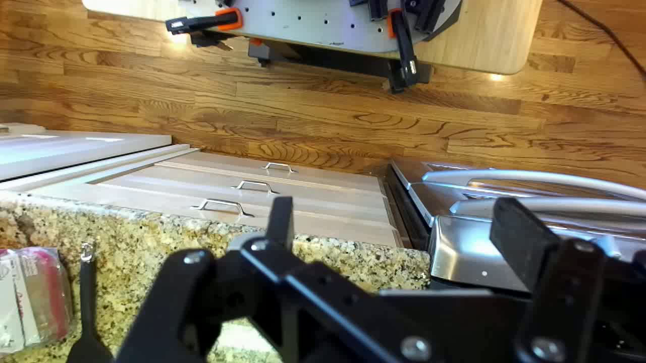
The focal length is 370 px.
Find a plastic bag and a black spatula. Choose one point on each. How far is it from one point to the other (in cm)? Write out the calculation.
Plastic bag: at (37, 315), depth ≈ 61.4 cm
Black spatula: at (91, 348), depth ≈ 67.4 cm
Offset in the image plane ≈ 9.6 cm
Depth offset = 67.4 - 61.4 = 6.0 cm
Total distance = √(offset in the image plane² + depth offset²) = √(9.6² + 6.0²) = 11.3 cm
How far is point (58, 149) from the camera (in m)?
1.05
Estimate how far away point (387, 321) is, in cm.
7.6
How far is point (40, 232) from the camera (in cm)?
64.4
